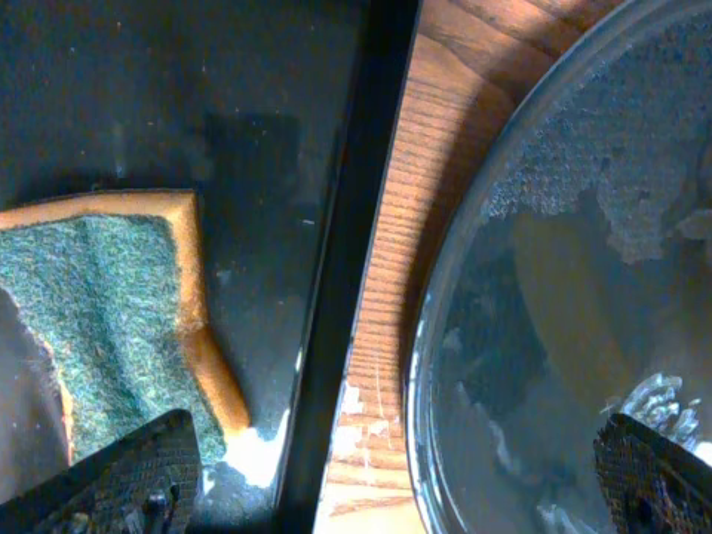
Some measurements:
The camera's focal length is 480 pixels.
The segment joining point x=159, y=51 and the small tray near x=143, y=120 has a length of 0.9 in.
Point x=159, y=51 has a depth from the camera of 6.3 in.
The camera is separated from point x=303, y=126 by 6.8 in.
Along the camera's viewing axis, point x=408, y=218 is 7.4 in out.
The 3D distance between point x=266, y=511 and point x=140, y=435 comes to 5.8 in.
